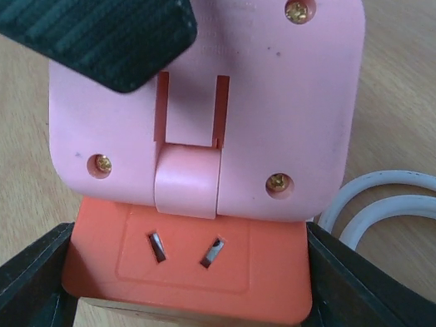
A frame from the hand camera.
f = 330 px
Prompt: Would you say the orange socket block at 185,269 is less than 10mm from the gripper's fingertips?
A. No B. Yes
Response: A

